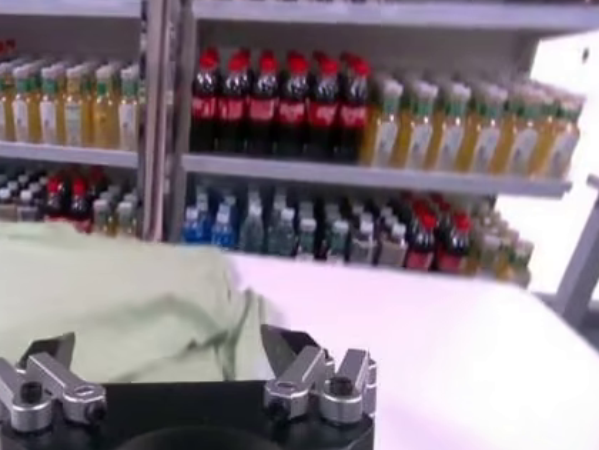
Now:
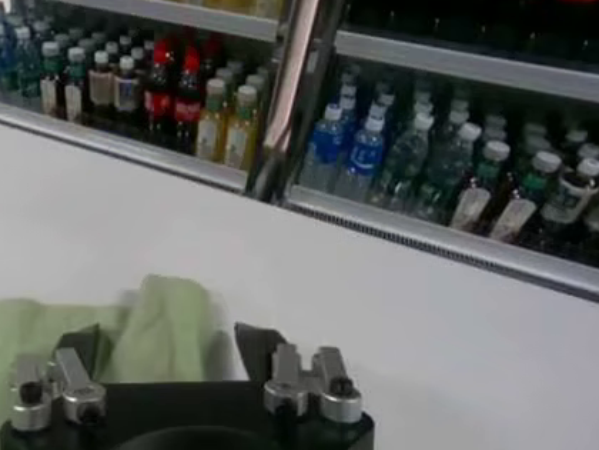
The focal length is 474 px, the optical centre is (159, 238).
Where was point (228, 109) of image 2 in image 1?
[113, 221]
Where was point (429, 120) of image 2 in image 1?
[259, 210]
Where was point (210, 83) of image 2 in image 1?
[96, 203]
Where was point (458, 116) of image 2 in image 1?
[279, 205]
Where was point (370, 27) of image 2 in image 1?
[203, 151]
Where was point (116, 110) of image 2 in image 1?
hidden
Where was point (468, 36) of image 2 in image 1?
[267, 151]
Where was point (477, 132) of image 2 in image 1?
[292, 213]
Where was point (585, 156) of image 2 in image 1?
[363, 220]
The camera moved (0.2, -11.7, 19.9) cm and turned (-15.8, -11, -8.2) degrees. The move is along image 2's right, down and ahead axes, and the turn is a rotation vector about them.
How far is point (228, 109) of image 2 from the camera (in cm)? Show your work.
Same point in image 1: (113, 221)
Lens distortion: small
With the camera's turn undone = (113, 221) rotated by (15.8, 11, 8.2) degrees = (217, 85)
Parallax in y = 85 - 109 = -24 px
Pixels from centre = 85 - 238 = -153 px
Depth = (focal length * move down - pixels from centre * move ahead) / parallax = (474 * (-11.7) - (-153) * 19.9) / (-24) = (-5545.8 - (-3044.7)) / (-24) = -2501.1 / (-24) = 104.2 cm
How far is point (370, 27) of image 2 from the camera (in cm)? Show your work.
Same point in image 1: (203, 151)
Lens distortion: small
With the camera's turn undone = (203, 151) rotated by (15.8, 11, 8.2) degrees = (331, 13)
Parallax in x = 331 - 370 = -39 px
Pixels from centre = 331 - 159 = 172 px
Depth = (focal length * move right - pixels from centre * move ahead) / parallax = (474 * 0.2 - 172 * 19.9) / (-39) = (94.8 - 3422.8) / (-39) = -3328 / (-39) = 85.3 cm
